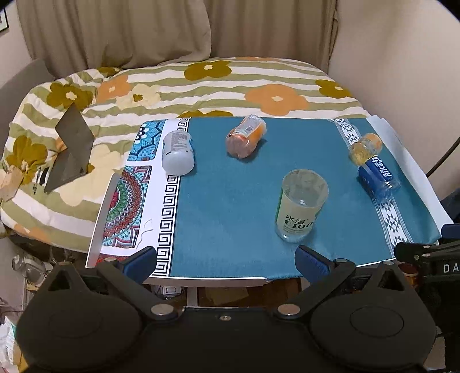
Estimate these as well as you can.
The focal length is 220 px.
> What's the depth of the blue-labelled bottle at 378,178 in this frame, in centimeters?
34.3
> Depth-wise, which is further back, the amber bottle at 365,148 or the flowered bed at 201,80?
flowered bed
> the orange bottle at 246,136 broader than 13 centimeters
nope
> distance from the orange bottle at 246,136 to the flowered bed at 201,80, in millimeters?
799
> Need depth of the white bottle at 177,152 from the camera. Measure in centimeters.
36.9
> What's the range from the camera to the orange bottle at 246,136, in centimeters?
39.1
